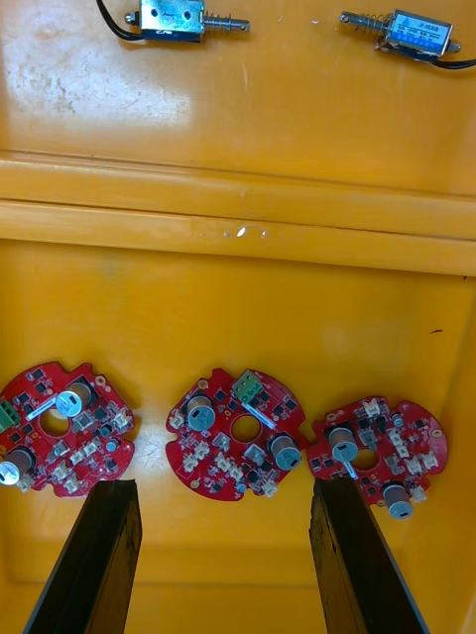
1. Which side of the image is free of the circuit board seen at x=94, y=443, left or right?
right
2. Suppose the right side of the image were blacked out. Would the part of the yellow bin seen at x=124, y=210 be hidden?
no
